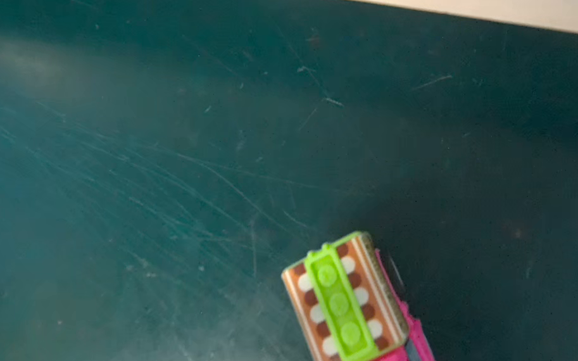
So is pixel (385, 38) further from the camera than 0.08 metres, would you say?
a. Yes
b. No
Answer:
a
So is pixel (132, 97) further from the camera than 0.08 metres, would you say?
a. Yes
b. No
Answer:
a
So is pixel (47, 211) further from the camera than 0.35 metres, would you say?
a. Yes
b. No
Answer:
b
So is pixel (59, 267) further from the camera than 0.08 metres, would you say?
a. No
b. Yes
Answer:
b
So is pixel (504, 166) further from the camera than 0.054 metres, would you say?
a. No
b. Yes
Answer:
b
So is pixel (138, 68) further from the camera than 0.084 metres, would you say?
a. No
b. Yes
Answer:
b
